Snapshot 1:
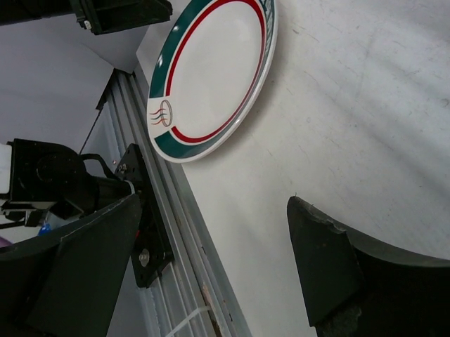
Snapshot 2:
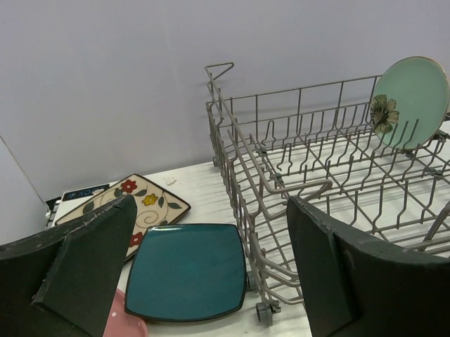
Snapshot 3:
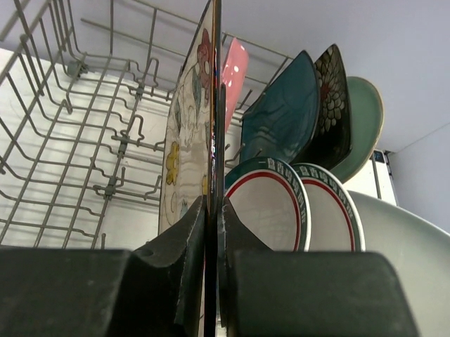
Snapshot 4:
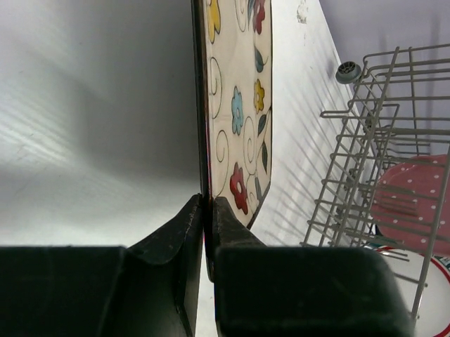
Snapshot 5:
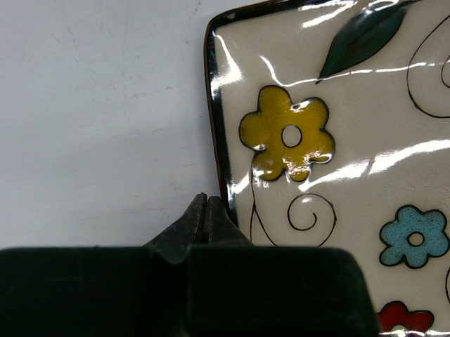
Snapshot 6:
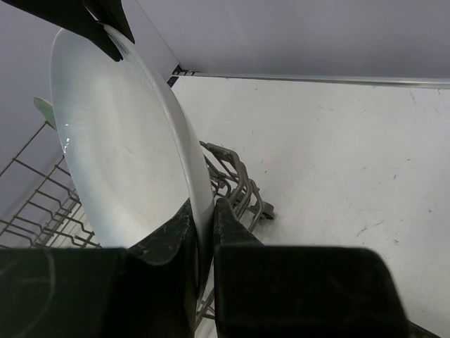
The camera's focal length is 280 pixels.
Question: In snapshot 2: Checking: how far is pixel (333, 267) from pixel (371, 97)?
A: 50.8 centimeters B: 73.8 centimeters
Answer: B

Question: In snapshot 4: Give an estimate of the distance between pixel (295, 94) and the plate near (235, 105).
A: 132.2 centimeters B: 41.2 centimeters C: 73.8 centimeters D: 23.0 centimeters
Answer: D

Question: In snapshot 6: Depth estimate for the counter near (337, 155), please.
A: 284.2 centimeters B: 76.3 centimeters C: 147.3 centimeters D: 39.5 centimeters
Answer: D

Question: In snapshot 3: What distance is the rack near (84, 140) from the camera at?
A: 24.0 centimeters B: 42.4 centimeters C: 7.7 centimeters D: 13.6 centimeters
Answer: B

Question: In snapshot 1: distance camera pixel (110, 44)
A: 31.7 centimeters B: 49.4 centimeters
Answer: B

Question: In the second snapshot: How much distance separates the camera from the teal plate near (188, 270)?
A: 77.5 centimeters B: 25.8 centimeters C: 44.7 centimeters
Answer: C

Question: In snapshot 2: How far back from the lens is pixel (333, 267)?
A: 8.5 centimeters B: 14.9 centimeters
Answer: A

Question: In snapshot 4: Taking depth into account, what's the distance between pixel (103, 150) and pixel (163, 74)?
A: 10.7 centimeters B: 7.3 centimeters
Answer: B

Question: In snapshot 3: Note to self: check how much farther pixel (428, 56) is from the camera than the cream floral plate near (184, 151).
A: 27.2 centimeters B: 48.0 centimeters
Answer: A

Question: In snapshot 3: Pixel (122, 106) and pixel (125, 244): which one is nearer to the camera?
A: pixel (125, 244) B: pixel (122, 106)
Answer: A

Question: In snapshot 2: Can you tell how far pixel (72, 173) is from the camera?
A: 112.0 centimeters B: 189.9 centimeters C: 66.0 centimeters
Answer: C

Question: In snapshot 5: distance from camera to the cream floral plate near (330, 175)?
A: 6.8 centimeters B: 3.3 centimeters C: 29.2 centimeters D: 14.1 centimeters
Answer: D

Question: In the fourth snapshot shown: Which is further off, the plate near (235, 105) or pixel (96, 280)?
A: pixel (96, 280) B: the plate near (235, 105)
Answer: B

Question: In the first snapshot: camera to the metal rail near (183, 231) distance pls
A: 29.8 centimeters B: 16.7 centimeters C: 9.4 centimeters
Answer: A

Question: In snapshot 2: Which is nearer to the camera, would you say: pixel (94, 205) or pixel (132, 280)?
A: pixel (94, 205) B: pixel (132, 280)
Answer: B

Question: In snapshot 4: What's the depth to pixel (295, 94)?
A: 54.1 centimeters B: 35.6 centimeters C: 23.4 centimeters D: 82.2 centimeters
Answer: B

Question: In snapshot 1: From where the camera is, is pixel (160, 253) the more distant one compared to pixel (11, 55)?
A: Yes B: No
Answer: B

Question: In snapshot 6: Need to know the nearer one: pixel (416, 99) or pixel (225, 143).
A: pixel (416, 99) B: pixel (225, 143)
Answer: A

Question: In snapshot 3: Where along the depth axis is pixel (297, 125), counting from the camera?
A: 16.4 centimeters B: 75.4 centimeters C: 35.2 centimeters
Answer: C

